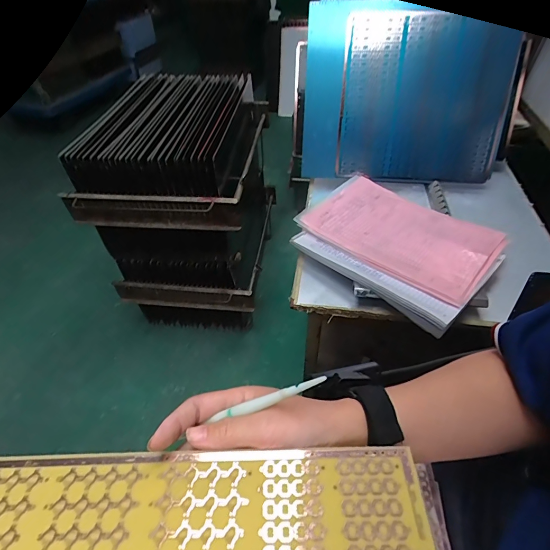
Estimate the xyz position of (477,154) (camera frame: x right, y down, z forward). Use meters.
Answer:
(0.438, -0.260, 0.757)

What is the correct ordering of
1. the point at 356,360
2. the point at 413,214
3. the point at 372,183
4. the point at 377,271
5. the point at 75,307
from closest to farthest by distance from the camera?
the point at 377,271 → the point at 413,214 → the point at 372,183 → the point at 356,360 → the point at 75,307

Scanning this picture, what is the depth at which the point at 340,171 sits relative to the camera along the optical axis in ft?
2.56

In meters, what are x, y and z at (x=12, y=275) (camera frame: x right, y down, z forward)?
(-1.002, 0.003, 1.341)

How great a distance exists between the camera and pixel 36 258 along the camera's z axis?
1.38 meters

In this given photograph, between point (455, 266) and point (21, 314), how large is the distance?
135.8 centimetres

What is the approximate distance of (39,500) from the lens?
231mm

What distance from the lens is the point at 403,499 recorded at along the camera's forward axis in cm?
21.8

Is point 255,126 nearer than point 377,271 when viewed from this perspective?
No

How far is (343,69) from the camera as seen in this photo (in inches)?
26.26

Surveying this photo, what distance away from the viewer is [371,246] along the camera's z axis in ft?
2.00

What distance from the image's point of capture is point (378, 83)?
0.66 m

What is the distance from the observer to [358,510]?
0.22m

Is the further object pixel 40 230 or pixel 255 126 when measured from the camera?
pixel 40 230

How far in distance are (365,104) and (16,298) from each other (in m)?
1.33

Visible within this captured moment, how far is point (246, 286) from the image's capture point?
0.99 metres

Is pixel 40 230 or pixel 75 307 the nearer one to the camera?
pixel 75 307

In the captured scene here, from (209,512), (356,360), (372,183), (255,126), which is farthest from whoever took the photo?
(255,126)

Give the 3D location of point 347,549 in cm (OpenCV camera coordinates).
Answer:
(4.2, 15.9, 20.3)

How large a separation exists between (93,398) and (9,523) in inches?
33.29

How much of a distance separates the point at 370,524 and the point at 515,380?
0.18 metres

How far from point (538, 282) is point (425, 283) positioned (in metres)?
0.14

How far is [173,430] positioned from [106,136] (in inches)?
28.16
